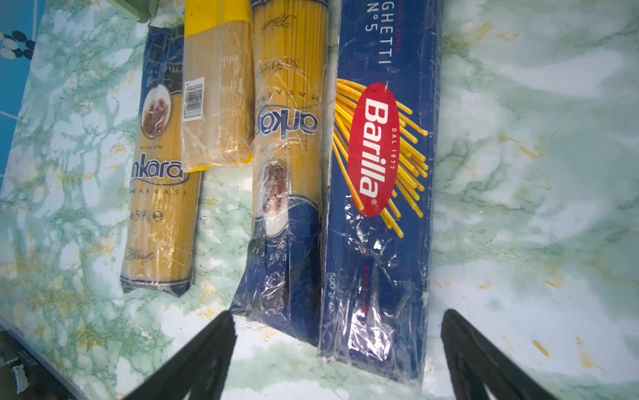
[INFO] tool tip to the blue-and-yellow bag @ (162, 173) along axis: 0.15 meters.
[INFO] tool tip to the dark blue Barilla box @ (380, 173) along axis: 0.07 meters.
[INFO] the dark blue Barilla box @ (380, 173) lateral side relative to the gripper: Right.
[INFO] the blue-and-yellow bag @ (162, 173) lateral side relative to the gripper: Left.
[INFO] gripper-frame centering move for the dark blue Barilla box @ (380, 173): 0.03 meters to the right / 0.03 meters up.
